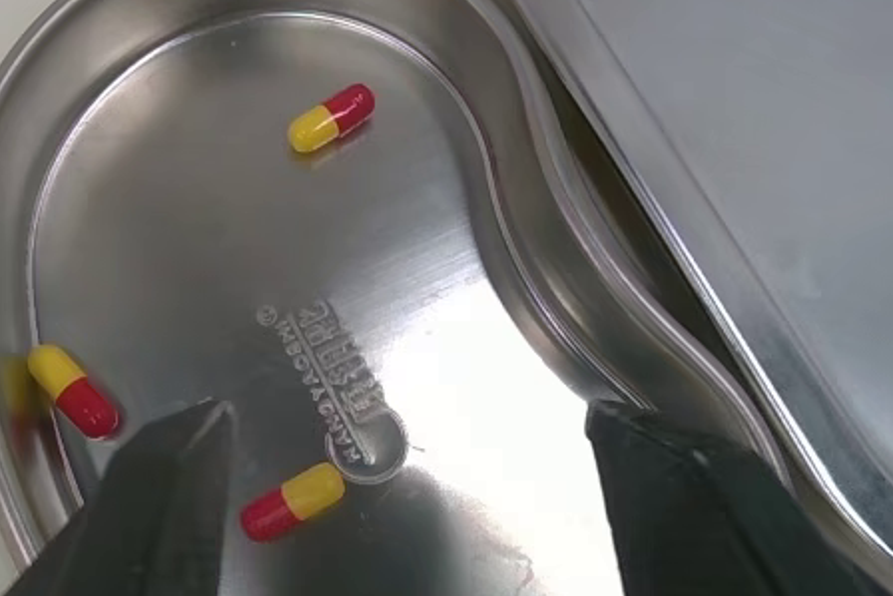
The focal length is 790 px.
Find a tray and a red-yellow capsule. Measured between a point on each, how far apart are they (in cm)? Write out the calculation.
Tray: pixel (140, 224), depth ≈ 16.6 cm
Red-yellow capsule: pixel (313, 491), depth ≈ 14.4 cm
Difference in the image plane ≈ 6.4 cm
Depth difference = 16.6 − 14.4 = 2.2 cm
Straight-line distance = √(difference in the image plane² + depth difference²) = √(6.4² + 2.2²) = 6.8 cm
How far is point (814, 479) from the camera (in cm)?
12.6
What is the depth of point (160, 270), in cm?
16.3
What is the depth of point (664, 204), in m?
0.140
